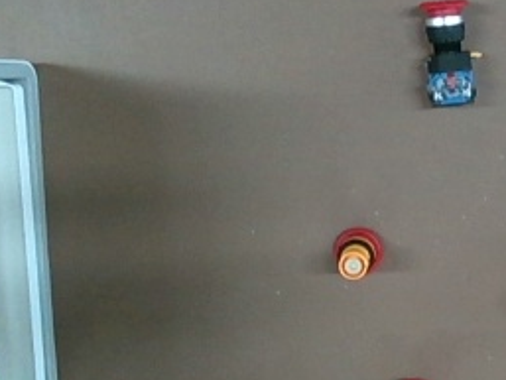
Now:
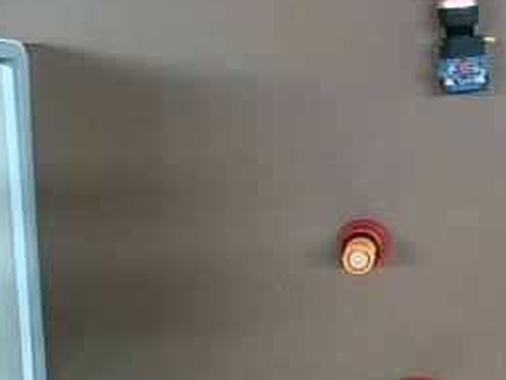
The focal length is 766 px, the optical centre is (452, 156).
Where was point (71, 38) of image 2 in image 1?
[78, 58]
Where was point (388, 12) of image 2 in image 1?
[379, 30]
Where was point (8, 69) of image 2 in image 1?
[19, 89]
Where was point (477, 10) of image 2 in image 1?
[464, 27]
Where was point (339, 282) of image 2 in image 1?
[335, 287]
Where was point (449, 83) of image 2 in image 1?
[438, 97]
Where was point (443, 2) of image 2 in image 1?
[432, 20]
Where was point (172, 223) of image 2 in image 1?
[175, 233]
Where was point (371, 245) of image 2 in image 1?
[365, 252]
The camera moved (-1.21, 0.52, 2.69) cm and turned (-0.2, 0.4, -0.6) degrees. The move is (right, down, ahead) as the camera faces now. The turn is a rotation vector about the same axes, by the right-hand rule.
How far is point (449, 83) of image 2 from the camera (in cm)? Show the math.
Same point in image 1: (438, 97)
Lens distortion: small
Corrected for the turn = (438, 97) rotated by (0.2, -0.4, 0.6) degrees = (433, 94)
Shift in x = 433 − 449 = -16 px
Pixels from centre = 433 − 452 = -19 px
Depth = (focal length × move right − pixels from centre × move ahead) / shift = (766 × (-1.21) − (-19) × 2.69) / (-16) = (-926.86 − (-51.11)) / (-16) = -875.75 / (-16) = 54.7 cm
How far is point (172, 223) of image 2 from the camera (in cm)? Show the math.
Same point in image 1: (175, 233)
Lens distortion: small
Corrected for the turn = (175, 233) rotated by (0.2, -0.4, 0.6) degrees = (168, 228)
Shift in y = 228 − 223 = 5 px, too small to triangulate
Estimated depth ≈ 57.5 cm
